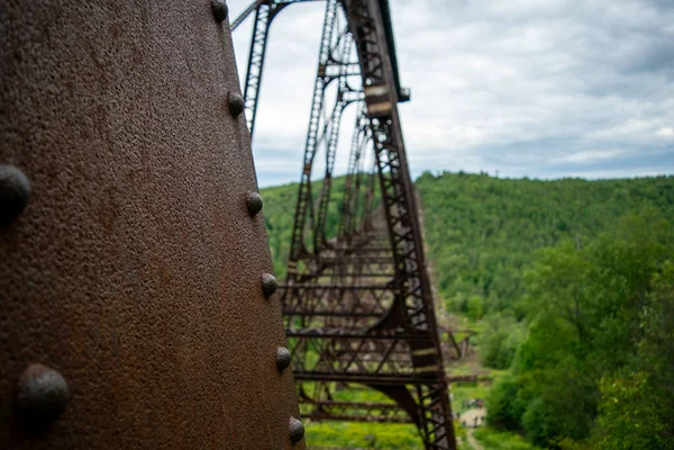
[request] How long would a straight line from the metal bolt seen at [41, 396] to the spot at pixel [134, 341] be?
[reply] 9.9 cm
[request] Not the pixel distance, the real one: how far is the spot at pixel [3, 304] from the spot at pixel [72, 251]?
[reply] 6.2 cm
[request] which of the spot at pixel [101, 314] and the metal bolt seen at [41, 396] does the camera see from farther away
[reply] the spot at pixel [101, 314]
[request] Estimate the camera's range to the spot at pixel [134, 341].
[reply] 53.3 cm
